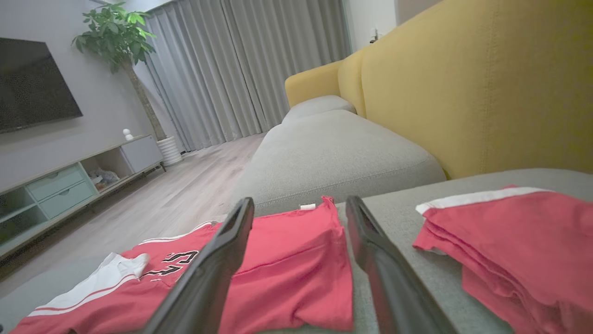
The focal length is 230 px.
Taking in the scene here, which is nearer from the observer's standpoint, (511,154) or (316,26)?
(511,154)

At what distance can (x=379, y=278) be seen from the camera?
7.0 cm

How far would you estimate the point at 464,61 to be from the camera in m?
0.42

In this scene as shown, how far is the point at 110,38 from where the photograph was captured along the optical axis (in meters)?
2.43

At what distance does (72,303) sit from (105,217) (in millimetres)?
2015

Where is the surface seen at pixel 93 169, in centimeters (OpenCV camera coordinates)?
(-206.3, -16.5, 225.6)

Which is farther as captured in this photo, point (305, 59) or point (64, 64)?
point (305, 59)

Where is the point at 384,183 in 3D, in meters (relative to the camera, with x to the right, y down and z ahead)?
(0.200, -0.005, 0.524)

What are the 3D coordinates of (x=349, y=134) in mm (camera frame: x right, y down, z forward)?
(179, -176, 785)

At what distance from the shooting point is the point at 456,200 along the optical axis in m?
0.24

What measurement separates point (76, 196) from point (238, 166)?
51.79 inches

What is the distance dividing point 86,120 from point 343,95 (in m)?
2.65

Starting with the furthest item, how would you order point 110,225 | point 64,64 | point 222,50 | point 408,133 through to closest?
point 222,50 > point 64,64 > point 110,225 > point 408,133

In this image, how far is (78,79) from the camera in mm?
2280

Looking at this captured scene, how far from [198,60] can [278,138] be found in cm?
310.2

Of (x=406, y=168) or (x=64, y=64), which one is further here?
(x=64, y=64)

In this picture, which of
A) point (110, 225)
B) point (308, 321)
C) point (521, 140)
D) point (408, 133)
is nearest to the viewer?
point (308, 321)

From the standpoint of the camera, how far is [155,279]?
29.1 cm

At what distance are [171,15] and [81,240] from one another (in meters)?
3.14

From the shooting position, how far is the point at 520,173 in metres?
0.35

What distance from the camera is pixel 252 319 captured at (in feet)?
0.65

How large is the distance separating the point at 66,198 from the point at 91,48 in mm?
1857

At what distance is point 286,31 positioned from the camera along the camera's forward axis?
3.09 m
